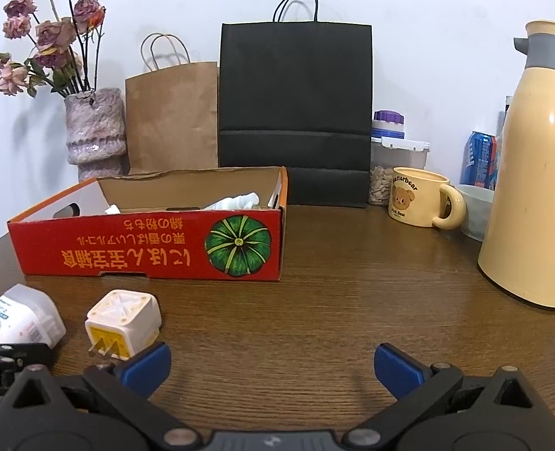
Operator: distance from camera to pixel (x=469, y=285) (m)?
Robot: Close to 0.283 metres.
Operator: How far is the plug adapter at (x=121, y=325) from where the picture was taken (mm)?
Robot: That's 172 millimetres.
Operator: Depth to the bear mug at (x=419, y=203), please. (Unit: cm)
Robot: Its depth is about 43.7 centimetres.
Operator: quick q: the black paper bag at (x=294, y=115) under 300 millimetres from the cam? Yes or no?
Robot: No.
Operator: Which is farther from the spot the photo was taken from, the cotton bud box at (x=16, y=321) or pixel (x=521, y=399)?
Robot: Farther: the cotton bud box at (x=16, y=321)
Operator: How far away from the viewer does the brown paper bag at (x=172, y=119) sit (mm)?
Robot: The camera is 551 millimetres from the brown paper bag at (x=172, y=119).
